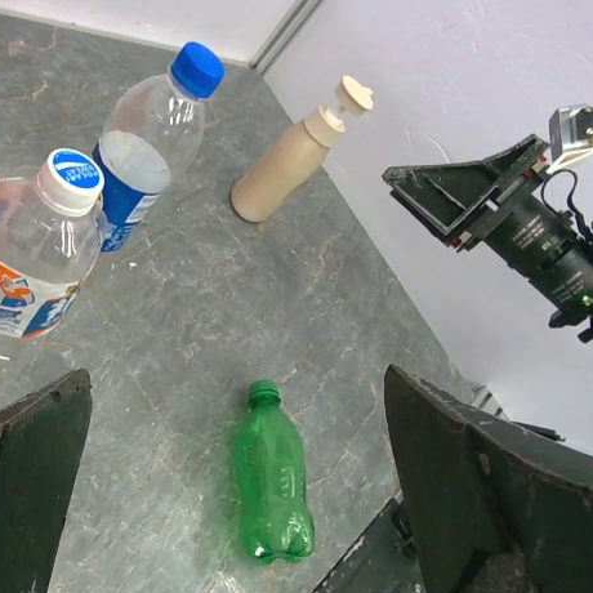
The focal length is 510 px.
1. Please say if the blue-rimmed cap @ (71, 175) is on the left or right of the tool. Tell me briefly.
Left.
2. Please say if the blue cap @ (197, 65) is on the left or right of the tool. Tell me briefly.
Left.
3. Please say if the bottles is on the left or right of the tool. Tell me briefly.
Right.
4. Along the tool's pointing axis, how far past the tip is the blue-rimmed cap @ (71, 175)? Tell me briefly.
Roughly 5.1 inches ahead of the tips.
5. I need the approach-axis distance from the fingertips to the blue cap @ (197, 65). Tell me briefly.
8.9 inches more.
6. Is the bottles beyond where the jaws end up after a 2 inches advance along their pointing direction? Write 1 for yes and 0 for no.
1
